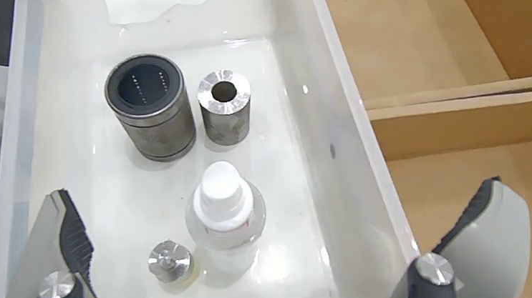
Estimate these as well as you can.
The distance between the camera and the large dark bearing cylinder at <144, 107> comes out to two hundred nineteen millimetres.
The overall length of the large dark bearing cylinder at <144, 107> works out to eighty millimetres.
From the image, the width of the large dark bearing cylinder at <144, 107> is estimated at forty-eight millimetres.
